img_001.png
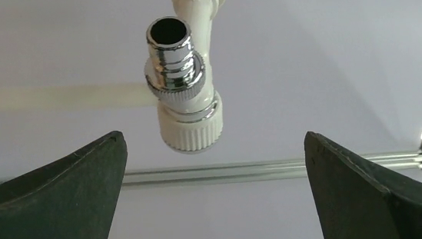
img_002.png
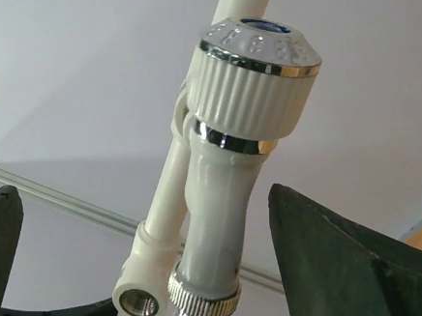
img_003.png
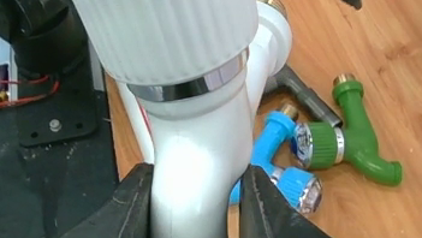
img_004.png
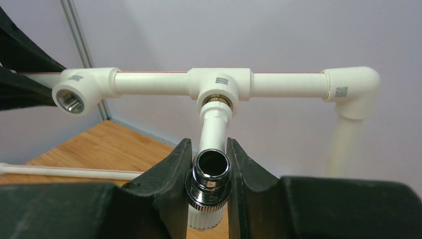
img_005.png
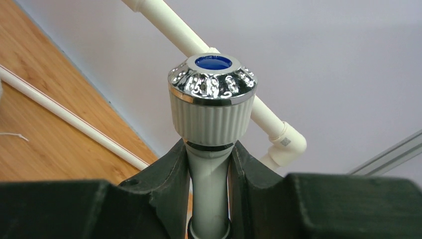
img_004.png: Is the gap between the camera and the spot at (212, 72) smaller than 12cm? no
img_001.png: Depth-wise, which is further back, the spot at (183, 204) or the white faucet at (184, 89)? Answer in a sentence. The spot at (183, 204) is the farther one.
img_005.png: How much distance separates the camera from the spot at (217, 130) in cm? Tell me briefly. About 8.7cm from the camera.
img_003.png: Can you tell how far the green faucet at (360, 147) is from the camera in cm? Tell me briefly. Maybe 41.9cm.
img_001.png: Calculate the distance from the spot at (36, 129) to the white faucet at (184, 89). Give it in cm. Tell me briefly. Straight line: 59.1cm.
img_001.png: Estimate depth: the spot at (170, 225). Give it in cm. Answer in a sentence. It's about 60.8cm away.
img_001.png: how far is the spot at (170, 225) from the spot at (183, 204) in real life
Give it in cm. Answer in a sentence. They're about 5.6cm apart.
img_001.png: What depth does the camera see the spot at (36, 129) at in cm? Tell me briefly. Depth: 62.5cm.
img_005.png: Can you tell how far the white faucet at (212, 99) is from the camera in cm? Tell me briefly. 7.8cm.
